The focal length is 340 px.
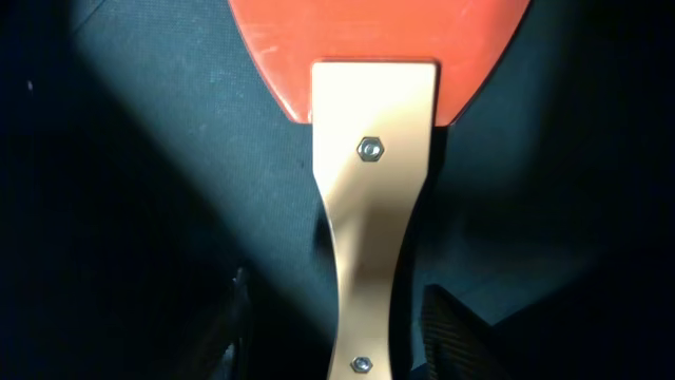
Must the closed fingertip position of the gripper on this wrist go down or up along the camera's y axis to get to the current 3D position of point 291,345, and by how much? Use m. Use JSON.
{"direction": "down", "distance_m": 0.028}

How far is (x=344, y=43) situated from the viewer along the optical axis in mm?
85

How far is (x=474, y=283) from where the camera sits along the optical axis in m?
0.125

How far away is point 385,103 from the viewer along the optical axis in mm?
87

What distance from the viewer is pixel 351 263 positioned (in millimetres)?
104

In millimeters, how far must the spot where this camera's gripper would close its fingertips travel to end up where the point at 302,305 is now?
42

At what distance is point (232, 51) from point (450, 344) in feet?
0.342

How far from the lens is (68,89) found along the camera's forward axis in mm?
117

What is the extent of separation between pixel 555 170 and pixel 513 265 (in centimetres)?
3.6

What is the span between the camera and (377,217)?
0.325ft

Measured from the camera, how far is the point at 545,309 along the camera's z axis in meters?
0.120

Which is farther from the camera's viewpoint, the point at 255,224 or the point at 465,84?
the point at 255,224

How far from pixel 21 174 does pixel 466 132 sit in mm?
146

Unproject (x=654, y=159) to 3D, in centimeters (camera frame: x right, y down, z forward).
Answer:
(10.3, -0.9, 10.9)

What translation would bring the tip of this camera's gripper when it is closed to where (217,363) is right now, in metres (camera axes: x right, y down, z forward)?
(-0.025, 0.004, -0.020)

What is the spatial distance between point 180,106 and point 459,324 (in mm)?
108

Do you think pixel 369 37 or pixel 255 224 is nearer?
pixel 369 37

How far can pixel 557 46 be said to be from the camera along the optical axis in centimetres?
10.4

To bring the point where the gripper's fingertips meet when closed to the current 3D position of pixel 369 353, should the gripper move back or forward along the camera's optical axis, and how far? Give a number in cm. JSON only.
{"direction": "forward", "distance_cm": 1.8}

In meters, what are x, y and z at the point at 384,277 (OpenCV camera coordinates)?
(0.015, 0.027, 0.105)

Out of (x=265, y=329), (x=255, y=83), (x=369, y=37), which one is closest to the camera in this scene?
(x=369, y=37)

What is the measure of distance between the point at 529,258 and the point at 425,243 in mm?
38

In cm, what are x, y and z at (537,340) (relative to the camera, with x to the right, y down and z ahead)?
(6.8, 5.1, 11.4)

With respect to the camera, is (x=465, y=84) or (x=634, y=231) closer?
(x=465, y=84)

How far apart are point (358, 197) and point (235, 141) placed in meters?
0.051

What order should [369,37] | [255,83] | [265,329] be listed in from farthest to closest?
[265,329] → [255,83] → [369,37]

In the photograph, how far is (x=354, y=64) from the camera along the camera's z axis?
0.085m
